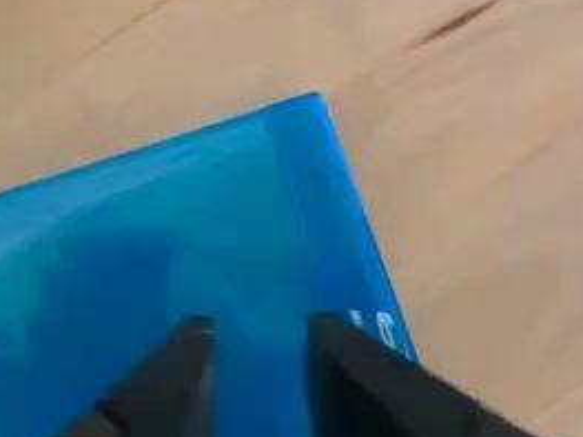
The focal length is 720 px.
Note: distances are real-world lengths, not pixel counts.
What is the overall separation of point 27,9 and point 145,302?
8.6 cm

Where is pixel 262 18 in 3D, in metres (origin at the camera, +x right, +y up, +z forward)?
(-0.009, 0.057, 0.205)

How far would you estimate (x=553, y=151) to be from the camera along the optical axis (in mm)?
225

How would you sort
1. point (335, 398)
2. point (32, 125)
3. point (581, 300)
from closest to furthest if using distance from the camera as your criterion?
point (335, 398) < point (32, 125) < point (581, 300)

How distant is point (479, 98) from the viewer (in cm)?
22.1

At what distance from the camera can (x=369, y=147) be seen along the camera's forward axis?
21.0 cm

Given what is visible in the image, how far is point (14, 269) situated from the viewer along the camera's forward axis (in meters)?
0.172

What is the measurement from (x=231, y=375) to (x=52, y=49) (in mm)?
100

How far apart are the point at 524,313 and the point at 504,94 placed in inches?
2.52

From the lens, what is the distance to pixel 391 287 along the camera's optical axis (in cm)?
20.4

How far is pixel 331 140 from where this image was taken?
0.662ft

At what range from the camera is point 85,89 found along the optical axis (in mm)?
189

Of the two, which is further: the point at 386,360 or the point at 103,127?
the point at 103,127

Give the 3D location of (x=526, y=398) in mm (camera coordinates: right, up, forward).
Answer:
(64, -50, 214)

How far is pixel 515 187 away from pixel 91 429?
0.580 feet

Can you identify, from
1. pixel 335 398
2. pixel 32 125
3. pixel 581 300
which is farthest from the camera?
pixel 581 300

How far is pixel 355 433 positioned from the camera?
7.8 centimetres

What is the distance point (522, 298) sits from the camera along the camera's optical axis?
0.217m

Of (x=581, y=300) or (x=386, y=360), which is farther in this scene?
(x=581, y=300)

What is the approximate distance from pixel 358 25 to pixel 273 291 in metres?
0.082

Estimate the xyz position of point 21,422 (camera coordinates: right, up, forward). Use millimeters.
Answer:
(-67, -51, 169)

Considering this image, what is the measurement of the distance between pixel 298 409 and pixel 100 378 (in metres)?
0.052
